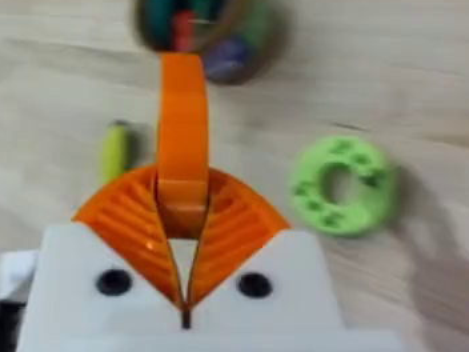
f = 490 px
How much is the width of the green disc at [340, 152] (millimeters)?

roughly 89 millimeters

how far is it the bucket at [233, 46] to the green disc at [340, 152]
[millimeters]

roughly 146 millimeters

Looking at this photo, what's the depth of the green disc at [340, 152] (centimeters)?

roughly 43.4 centimeters

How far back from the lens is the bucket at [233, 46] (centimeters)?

roughly 48.1 centimeters

